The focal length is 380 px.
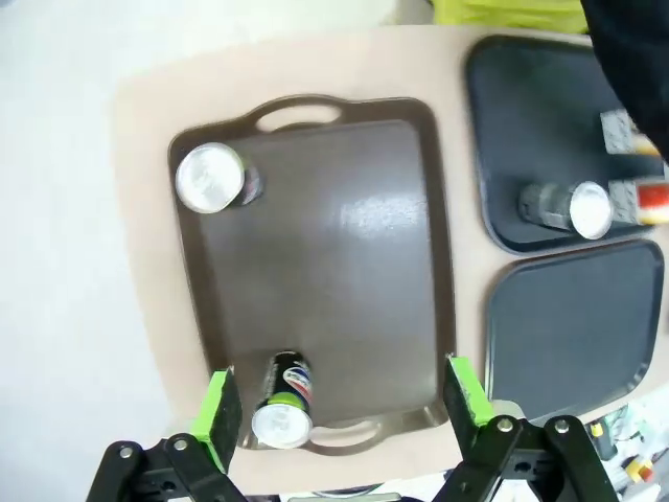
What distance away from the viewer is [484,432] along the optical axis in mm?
96

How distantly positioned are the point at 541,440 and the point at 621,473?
3.825 feet

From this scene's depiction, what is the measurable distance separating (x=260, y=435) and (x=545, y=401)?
413 millimetres

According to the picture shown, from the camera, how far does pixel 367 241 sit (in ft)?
1.336

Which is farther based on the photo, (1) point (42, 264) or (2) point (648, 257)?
(1) point (42, 264)

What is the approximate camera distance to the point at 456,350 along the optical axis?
431 millimetres

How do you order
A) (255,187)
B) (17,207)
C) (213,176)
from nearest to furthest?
(213,176), (255,187), (17,207)

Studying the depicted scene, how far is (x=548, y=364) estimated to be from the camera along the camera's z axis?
0.469 m

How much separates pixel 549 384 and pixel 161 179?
1.894ft

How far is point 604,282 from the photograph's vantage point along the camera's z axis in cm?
44.9

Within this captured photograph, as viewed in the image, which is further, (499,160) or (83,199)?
(83,199)

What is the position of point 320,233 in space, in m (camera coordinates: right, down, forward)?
(-0.023, -0.039, 0.402)

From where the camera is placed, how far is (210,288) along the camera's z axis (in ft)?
1.325

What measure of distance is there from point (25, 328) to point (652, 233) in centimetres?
148.5

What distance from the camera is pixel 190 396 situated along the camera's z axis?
1.441 ft

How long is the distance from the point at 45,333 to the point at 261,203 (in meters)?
0.921

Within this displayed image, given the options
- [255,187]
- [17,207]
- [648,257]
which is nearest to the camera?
[255,187]

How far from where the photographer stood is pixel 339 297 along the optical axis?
0.419 m

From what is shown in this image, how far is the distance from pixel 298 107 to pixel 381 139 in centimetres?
9.4

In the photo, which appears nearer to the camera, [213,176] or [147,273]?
[213,176]

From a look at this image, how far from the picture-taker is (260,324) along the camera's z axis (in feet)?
1.375

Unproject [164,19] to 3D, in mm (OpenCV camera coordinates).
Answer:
(-517, -732, 845)

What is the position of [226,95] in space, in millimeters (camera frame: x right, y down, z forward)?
(-124, -188, 364)
